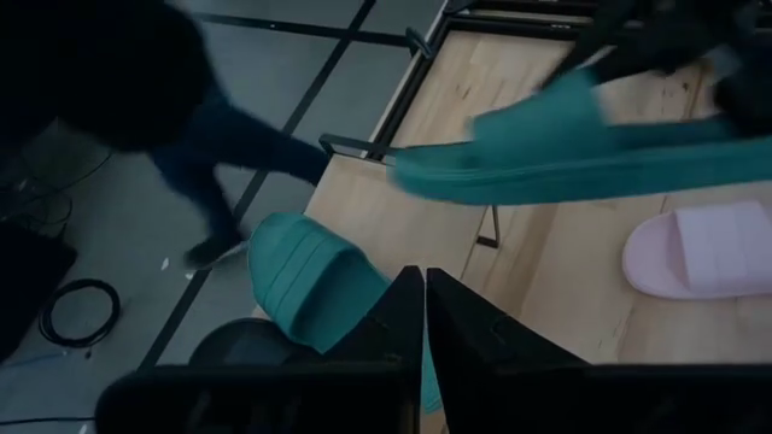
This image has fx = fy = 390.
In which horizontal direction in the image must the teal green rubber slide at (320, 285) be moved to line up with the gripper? right
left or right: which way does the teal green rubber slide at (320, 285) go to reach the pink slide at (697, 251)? right
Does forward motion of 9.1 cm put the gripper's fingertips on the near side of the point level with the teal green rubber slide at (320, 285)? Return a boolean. true
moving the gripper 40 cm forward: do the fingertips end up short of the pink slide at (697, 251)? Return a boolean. false
